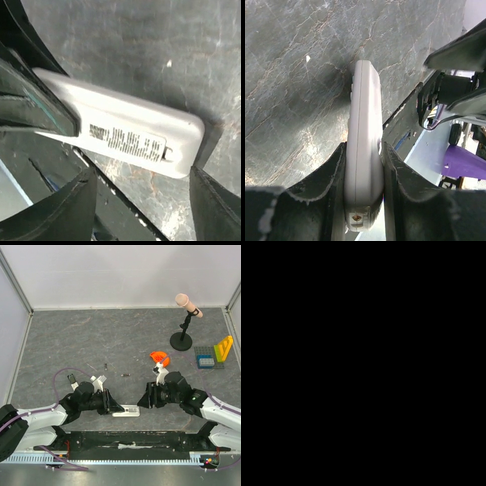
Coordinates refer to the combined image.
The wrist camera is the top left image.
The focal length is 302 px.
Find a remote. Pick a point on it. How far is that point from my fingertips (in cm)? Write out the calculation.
Where the fingertips would meet: pixel (142, 173), depth ≈ 14.9 cm
Remote: pixel (127, 133), depth ≈ 20.1 cm
Forward = object depth - fingertip depth = 20.1 - 14.9 = 5.2 cm
Right of the fingertips ≈ -1.1 cm
Down from the fingertips ≈ -2.1 cm
Total distance = sqrt(forward^2 + right^2 + down^2) = sqrt(5.2^2 + (-1.1)^2 + (-2.1)^2) = 5.7 cm
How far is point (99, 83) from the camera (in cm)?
27.5
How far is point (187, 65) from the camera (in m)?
0.214
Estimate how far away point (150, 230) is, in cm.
26.0
